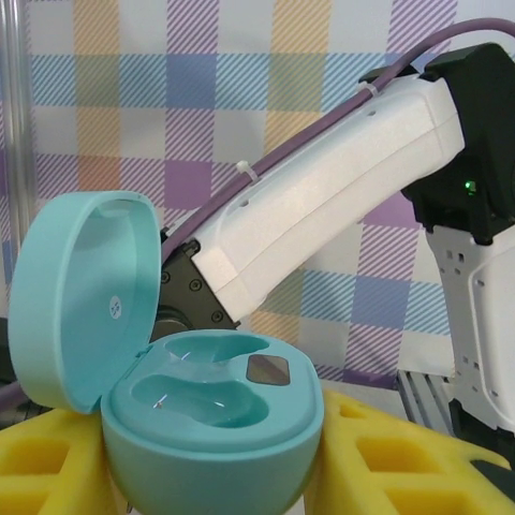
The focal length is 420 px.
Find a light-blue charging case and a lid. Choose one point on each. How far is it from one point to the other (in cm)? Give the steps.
Light-blue charging case: pixel (212, 413), depth ≈ 7.5 cm
Lid: pixel (84, 297), depth ≈ 7.9 cm
Difference across the image ≈ 3.1 cm
Depth difference = 7.9 - 7.5 = 0.4 cm
Total distance = √(difference across the image² + depth difference²) = √(3.1² + 0.4²) = 3.1 cm
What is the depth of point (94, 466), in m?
0.065
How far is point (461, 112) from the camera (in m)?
0.244
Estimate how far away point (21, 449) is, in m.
0.068
